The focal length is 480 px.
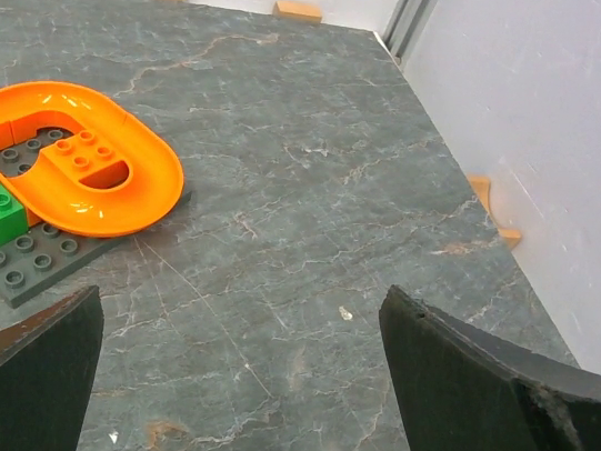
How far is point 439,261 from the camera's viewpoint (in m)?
0.341

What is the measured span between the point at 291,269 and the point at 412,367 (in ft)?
0.583

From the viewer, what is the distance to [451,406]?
3.97 inches

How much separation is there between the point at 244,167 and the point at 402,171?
133 mm

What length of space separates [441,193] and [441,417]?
1.006 ft

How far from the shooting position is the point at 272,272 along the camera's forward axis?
291mm

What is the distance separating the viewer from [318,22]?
0.547m

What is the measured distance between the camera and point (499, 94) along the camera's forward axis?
0.445 metres

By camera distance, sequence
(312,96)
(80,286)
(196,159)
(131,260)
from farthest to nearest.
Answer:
1. (312,96)
2. (196,159)
3. (131,260)
4. (80,286)

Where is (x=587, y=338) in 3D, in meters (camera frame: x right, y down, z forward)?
(0.197, 0.078, 0.352)

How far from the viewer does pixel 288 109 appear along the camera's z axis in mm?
414

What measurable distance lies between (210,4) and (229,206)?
31.2 cm

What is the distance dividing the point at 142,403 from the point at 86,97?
204mm

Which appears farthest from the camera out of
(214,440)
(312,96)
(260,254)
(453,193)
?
(312,96)

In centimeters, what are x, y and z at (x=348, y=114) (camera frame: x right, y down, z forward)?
(4.1, -9.7, 43.3)

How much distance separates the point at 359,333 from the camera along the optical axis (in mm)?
280

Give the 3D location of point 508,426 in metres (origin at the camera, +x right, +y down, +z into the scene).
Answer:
(0.033, 0.032, 0.080)

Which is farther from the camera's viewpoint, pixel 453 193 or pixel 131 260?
pixel 453 193

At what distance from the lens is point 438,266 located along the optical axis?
33.7 cm

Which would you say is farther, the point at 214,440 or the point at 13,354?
the point at 214,440

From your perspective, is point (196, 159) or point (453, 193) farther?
point (453, 193)

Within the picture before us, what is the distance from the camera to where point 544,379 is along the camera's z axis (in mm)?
81

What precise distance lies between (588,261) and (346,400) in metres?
0.215
